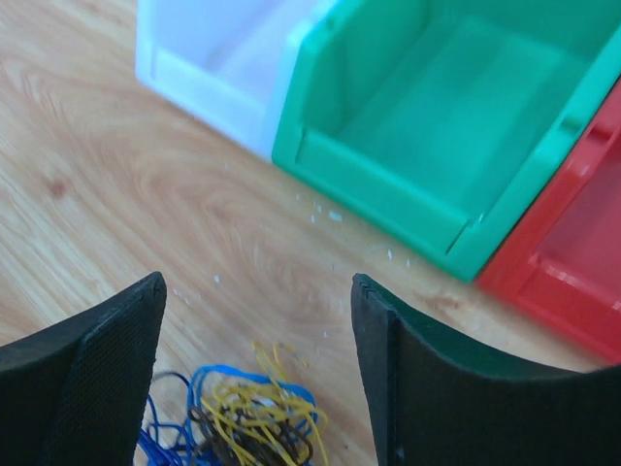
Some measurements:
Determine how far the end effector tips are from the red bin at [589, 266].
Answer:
6.8 inches
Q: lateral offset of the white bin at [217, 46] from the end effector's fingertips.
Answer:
1.5 inches to the left
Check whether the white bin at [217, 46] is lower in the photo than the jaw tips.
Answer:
no
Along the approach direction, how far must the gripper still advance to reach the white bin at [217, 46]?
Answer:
8.8 inches
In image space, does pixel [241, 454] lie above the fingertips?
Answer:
no
